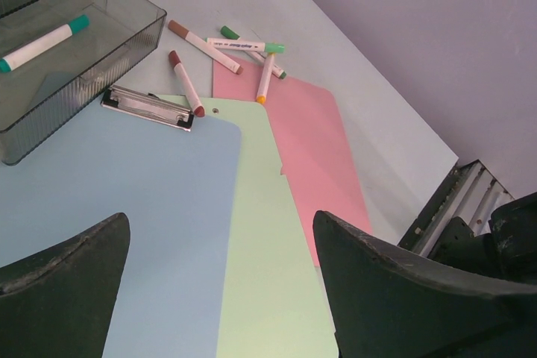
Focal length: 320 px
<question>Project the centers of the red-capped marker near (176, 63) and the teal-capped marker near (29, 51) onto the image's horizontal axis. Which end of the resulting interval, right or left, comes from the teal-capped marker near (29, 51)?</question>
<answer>left</answer>
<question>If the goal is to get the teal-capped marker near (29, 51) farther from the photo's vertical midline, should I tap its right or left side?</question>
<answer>right</answer>
